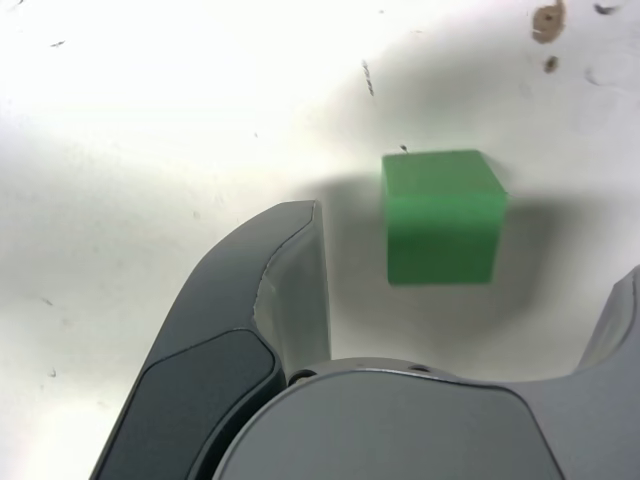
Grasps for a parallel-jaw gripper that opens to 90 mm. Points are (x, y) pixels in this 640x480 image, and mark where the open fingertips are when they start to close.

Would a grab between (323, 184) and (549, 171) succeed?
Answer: Yes

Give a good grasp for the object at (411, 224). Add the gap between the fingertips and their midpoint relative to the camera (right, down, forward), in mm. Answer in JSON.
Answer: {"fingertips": [[364, 261], [491, 113]], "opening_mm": 81, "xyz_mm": [43, -18, 162]}

